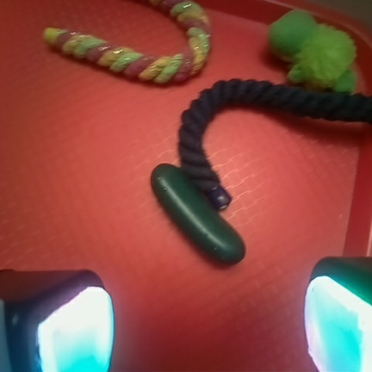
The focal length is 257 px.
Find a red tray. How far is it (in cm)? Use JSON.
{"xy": [56, 177], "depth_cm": 17.0}
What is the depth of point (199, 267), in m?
0.162
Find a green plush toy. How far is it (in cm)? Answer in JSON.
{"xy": [315, 50], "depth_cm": 16.4}
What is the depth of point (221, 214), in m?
0.169
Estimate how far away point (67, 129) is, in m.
0.177
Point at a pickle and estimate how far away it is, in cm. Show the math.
Location: (197, 213)
Edge pixels: (154, 169), (236, 263)
Apparent size = sqrt((236 - 154)^2 + (263 - 169)^2) = 125 px
True size: about 7.4 cm
Distance from the camera = focal length * true size / apparent size = 257 * 7.4 / 125 = 15.2 cm
